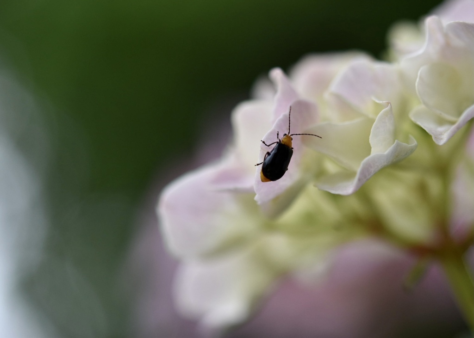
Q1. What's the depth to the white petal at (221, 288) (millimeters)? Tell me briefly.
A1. Estimated at 122 mm.

